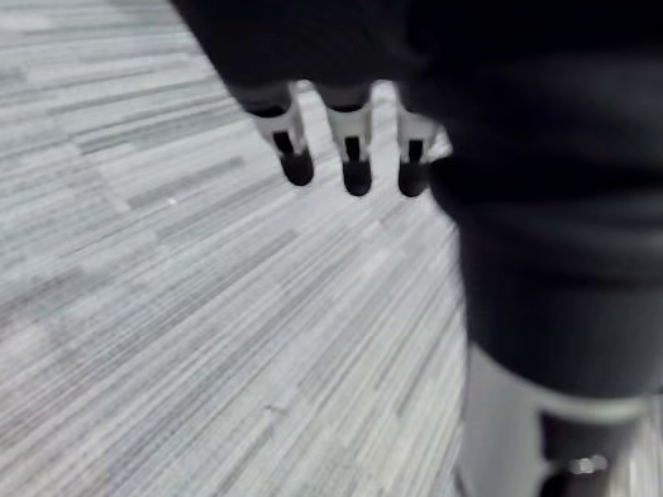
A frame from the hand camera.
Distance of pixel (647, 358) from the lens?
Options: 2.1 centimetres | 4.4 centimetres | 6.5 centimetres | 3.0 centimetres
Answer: 6.5 centimetres
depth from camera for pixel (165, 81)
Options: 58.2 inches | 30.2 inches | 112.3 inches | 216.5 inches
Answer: 30.2 inches
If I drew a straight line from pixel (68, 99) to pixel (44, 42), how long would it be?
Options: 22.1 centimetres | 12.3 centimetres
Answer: 12.3 centimetres
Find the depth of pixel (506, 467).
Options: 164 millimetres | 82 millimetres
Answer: 82 millimetres
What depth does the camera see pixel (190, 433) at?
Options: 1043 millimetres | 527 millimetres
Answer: 527 millimetres
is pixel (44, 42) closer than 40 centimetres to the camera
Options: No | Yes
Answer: No
